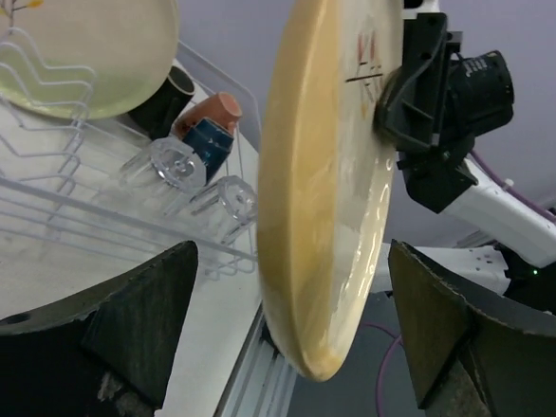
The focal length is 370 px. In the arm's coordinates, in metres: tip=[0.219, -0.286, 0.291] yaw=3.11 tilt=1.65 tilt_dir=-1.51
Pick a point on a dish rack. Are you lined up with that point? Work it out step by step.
Dish rack: at (55, 160)
Going straight down, the gripper lands: below the image
Gap right in the image ≈ -0.098 m
Gap up in the image ≈ 0.239 m
Image right, in the arm's axes = (cos(yaw), sin(yaw)) = (cos(3.11), sin(3.11)) = (-1.000, 0.032)
Image up, in the arm's axes = (-sin(yaw), cos(yaw)) = (-0.032, -1.000)
Move = gap right × image right + gap up × image up = -0.098 × (-1.000, 0.032) + 0.239 × (-0.032, -1.000) = (0.090, -0.242) m
New position = tip + move = (0.219, -0.286) + (0.090, -0.242) = (0.309, -0.528) m
Length of the move = √(0.090² + (-0.242)²) = 0.258 m
Lined up (within 0.02 m)? 0.258 ≥ 0.02, so no
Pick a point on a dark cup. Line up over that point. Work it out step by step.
Dark cup: at (157, 115)
Going straight down, the gripper lands: below the image
Gap right in the image ≈ -0.043 m
Gap up in the image ≈ 0.350 m
Image right, in the arm's axes = (cos(yaw), sin(yaw)) = (cos(3.11), sin(3.11)) = (-1.000, 0.032)
Image up, in the arm's axes = (-sin(yaw), cos(yaw)) = (-0.032, -1.000)
Move = gap right × image right + gap up × image up = -0.043 × (-1.000, 0.032) + 0.350 × (-0.032, -1.000) = (0.032, -0.351) m
New position = tip + move = (0.219, -0.286) + (0.032, -0.351) = (0.251, -0.637) m
Length of the move = √(0.032² + (-0.351)²) = 0.352 m
Lined up before moving (within 0.02 m)? 0.352 ≥ 0.02, so no
